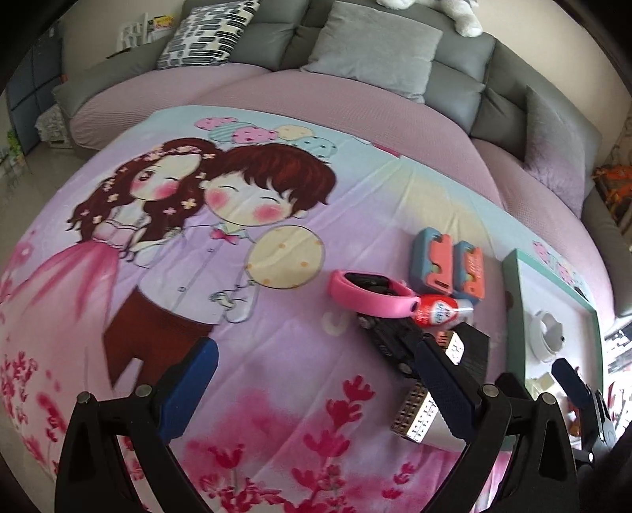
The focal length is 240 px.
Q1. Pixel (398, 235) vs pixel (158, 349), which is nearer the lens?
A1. Pixel (158, 349).

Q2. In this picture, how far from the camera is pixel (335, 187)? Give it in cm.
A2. 25.2 cm.

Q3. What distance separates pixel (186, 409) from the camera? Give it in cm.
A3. 7.1 cm.

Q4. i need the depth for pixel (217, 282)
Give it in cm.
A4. 17.7 cm.

